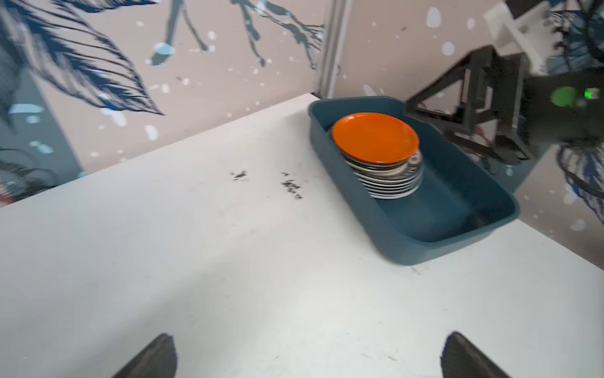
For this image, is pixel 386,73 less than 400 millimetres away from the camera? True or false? false
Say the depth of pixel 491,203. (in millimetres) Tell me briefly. From the viewpoint of this photo, pixel 491,203 is 461 millimetres away.
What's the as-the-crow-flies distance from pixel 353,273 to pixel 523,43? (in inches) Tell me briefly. The distance of pixel 353,273 from pixel 523,43 is about 11.9 inches.
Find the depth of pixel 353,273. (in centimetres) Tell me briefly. Pixel 353,273 has a depth from the camera of 38.4 centimetres.
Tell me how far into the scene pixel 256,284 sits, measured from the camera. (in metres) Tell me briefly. In camera coordinates, pixel 256,284 has a depth of 0.354 metres.
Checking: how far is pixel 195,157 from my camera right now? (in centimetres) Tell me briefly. From the viewpoint of this photo, pixel 195,157 is 50.2 centimetres away.
